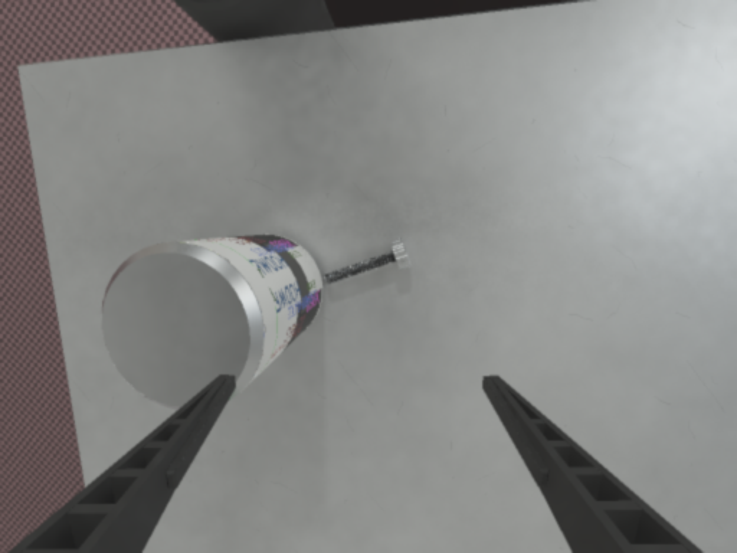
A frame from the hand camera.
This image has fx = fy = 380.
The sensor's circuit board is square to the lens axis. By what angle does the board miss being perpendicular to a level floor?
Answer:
79 degrees
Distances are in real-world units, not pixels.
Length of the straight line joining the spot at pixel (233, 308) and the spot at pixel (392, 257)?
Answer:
5 in
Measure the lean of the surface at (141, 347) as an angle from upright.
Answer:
90 degrees
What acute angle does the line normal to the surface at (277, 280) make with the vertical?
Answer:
90 degrees
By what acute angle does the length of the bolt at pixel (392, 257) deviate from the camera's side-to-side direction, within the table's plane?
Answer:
19 degrees
